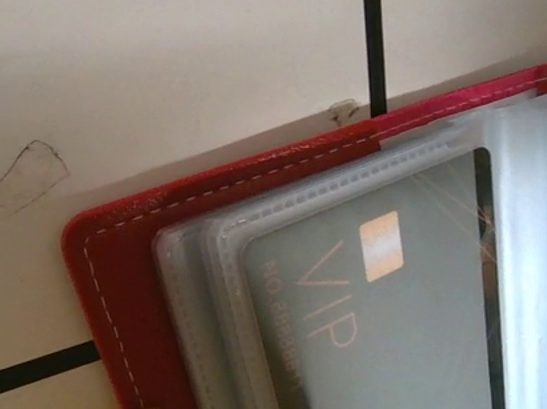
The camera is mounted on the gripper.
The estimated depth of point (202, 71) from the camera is 0.085 m.
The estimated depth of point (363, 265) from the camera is 0.094 m.
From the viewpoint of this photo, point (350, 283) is 0.093 m away.
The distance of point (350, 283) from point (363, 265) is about 0.004 m.
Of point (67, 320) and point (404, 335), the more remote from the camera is point (404, 335).
